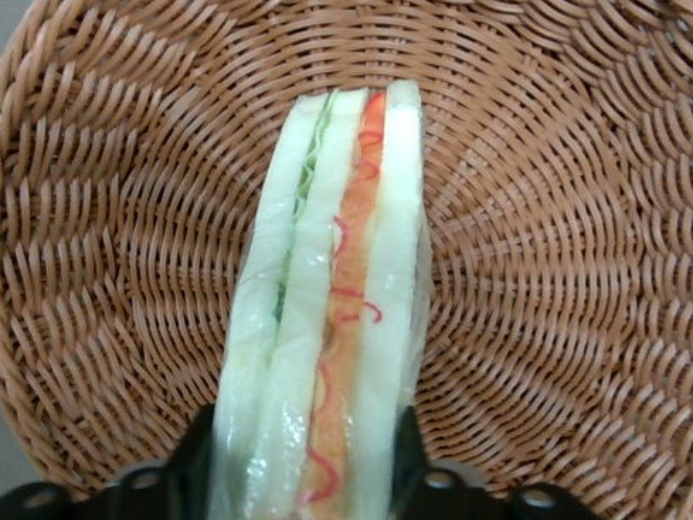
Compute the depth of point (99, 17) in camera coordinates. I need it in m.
0.184

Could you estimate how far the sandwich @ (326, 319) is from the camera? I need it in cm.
14.5

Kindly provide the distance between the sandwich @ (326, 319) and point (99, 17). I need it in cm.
13.1

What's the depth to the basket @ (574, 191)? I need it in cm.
21.1

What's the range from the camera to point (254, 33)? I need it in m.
0.211

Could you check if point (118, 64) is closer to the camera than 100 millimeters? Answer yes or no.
no

